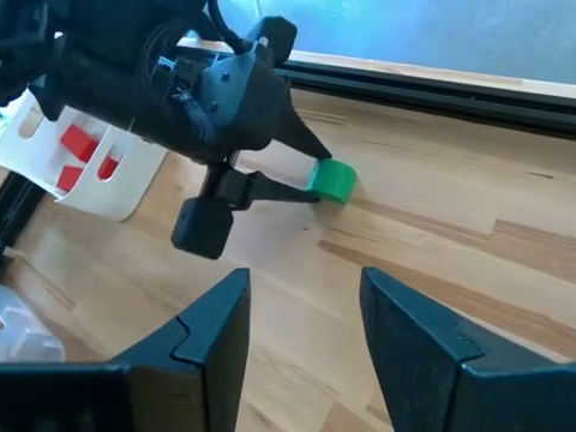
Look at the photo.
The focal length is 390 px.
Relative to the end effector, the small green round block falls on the right.
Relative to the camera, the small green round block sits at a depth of 32.4 cm.
